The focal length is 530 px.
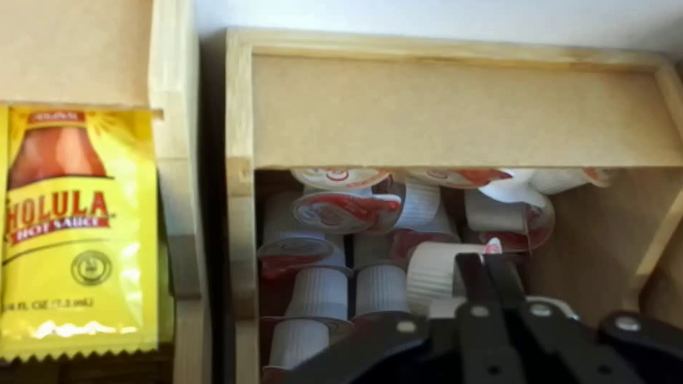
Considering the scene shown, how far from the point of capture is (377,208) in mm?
213

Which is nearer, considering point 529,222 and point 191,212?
point 191,212

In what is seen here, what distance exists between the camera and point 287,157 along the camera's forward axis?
0.518ft

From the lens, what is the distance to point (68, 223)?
12.8 cm

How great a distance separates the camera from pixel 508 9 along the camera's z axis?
17.9 cm

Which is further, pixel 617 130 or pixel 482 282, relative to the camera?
pixel 617 130

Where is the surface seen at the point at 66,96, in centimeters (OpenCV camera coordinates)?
(-6.3, -2.2, 12.9)

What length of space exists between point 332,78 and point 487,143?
0.055 meters

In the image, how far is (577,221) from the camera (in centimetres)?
24.1

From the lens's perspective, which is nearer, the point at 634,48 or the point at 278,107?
the point at 278,107

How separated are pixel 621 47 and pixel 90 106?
180mm

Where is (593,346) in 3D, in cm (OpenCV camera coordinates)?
(5.1, 3.1, 10.1)

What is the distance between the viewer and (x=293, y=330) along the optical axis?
9.98 inches

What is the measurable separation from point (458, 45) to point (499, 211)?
0.261 feet

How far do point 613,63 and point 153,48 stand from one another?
158 millimetres

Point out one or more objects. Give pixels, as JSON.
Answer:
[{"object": "tiny cup", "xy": [430, 275]}]

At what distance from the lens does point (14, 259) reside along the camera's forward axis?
126 millimetres

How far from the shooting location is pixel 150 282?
12.8cm
